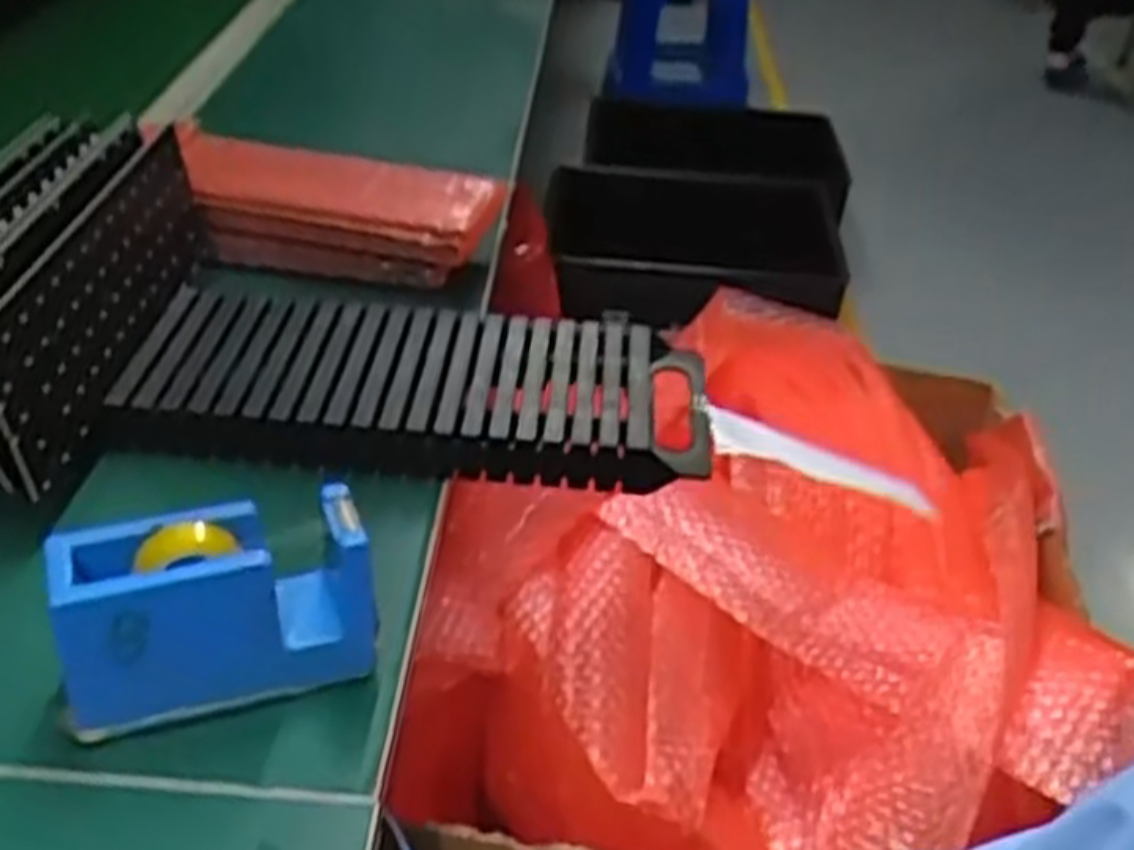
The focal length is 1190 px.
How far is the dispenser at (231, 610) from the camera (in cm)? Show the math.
Edges: (54, 643), (374, 581)
True span ≈ 14.0 cm
Apparent span = √((374 − 54)² + (643 − 581)²) = 326 px
Distance from the camera = focal length × true span / apparent span = 1190 × 14.0 / 326 = 51.1 cm
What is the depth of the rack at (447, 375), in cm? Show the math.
Edges: (115, 379), (709, 421)
True span ≈ 35.3 cm
Apparent span = √((709 − 115)² + (421 − 379)²) = 595 px
Distance from the camera = focal length × true span / apparent span = 1190 × 35.3 / 595 = 70.6 cm
